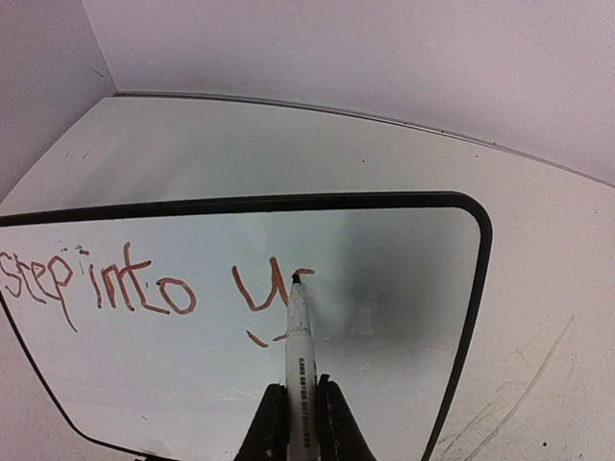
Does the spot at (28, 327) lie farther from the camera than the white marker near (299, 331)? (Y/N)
Y
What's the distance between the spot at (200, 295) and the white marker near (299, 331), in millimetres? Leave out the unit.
56
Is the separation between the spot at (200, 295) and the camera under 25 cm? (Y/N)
Y
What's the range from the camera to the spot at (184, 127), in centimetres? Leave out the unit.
52.8
